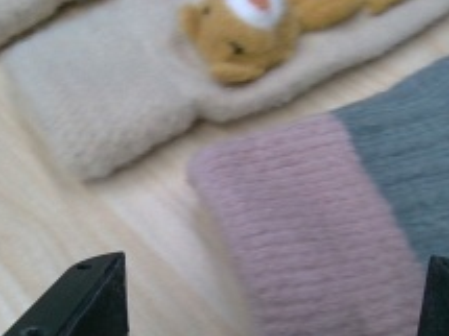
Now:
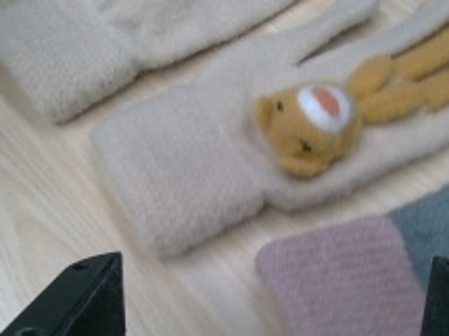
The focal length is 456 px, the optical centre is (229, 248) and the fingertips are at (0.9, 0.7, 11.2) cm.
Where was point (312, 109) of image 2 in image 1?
[239, 4]
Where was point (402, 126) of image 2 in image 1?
[343, 30]
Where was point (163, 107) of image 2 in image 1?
[83, 27]
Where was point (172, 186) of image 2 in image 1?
[91, 100]
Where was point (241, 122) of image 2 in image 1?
[168, 37]
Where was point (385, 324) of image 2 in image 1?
[332, 217]
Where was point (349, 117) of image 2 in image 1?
[282, 11]
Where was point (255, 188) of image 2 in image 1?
[185, 97]
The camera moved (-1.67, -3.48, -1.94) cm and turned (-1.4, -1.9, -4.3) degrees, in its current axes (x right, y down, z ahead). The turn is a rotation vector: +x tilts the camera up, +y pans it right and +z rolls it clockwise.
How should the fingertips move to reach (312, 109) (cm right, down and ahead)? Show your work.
Match in image 1: (239, 4)
Lens distortion: small
With the camera's turn undone = (239, 4) rotated by (1.4, 1.9, 4.3) degrees = (273, -9)
Shift in y = -9 - 109 = -118 px
Pixels from centre = -9 - 248 = -257 px
Depth = (focal length × move down - pixels from centre × move ahead) / shift = (456 × (-3.48) - (-257) × (-1.94)) / (-118) = (-1586.88 - 498.58) / (-118) = -2085.46 / (-118) = 17.7 cm
Right of the camera = (x - centre x) × depth / focal length = (312 - 229) × 17.7 / 456 = 3.2 cm
Down from the camera = (y - centre y) × depth / focal length = (109 - 248) × 17.7 / 456 = -5.4 cm
From the fingertips = (right, down, depth) - fingertips = (3.2, -5.4, 17.7) - (0.9, 0.7, 11.2) = (2.3, -6.1, 6.5) cm
Between the fingers? no
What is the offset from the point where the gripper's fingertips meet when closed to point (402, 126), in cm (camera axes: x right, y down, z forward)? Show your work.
Match in image 1: (343, 30)
Lens distortion: small
With the camera's turn undone = (343, 30) rotated by (1.4, 1.9, 4.3) degrees = (378, 24)
Shift in y = 24 - 126 = -102 px
Pixels from centre = 24 - 248 = -224 px
Depth = (focal length × move down - pixels from centre × move ahead) / shift = (456 × (-3.48) - (-224) × (-1.94)) / (-102) = (-1586.88 - 434.56) / (-102) = -2021.44 / (-102) = 19.8 cm
Right of the camera = (x - centre x) × depth / focal length = (402 - 229) × 19.8 / 456 = 7.5 cm
Down from the camera = (y - centre y) × depth / focal length = (126 - 248) × 19.8 / 456 = -5.3 cm
From the fingertips = (right, down, depth) - fingertips = (7.5, -5.3, 19.8) - (0.9, 0.7, 11.2) = (6.6, -6.0, 8.6) cm
Between the fingers? no
